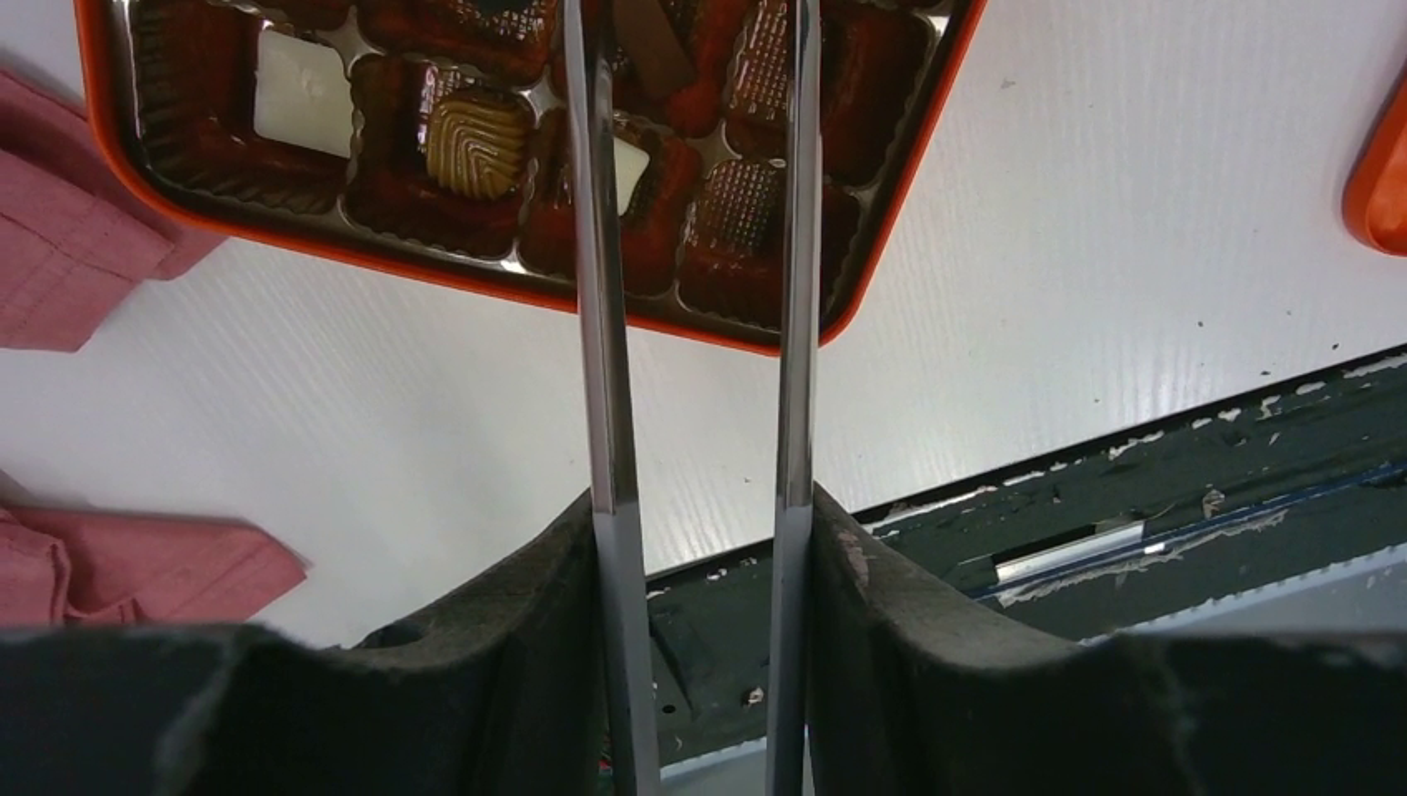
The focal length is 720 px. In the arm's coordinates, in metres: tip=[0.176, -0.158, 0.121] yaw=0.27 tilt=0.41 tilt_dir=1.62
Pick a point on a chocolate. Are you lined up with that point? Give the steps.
Chocolate: at (477, 136)
Where the gripper would land: (676, 302)
Gap right in the image ≈ -0.052 m
Gap up in the image ≈ 0.060 m
Image right, in the arm's axes = (cos(yaw), sin(yaw)) = (cos(0.27), sin(0.27)) = (0.964, 0.267)
Image up, in the arm's axes = (-sin(yaw), cos(yaw)) = (-0.267, 0.964)
Move = gap right × image right + gap up × image up = -0.052 × (0.964, 0.267) + 0.060 × (-0.267, 0.964) = (-0.066, 0.044) m
New position = tip + move = (0.176, -0.158) + (-0.066, 0.044) = (0.110, -0.114) m
Distance to move = √((-0.066)² + 0.044²) = 0.079 m
Lined up (within 0.02 m)? 0.079 ≥ 0.02, so no
